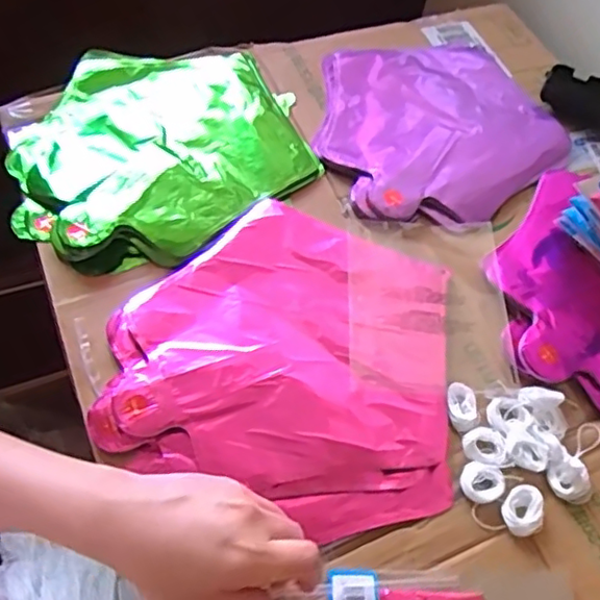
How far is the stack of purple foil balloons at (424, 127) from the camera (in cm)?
59.7
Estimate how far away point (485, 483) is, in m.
0.415
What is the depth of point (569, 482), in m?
0.416
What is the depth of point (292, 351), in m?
0.446
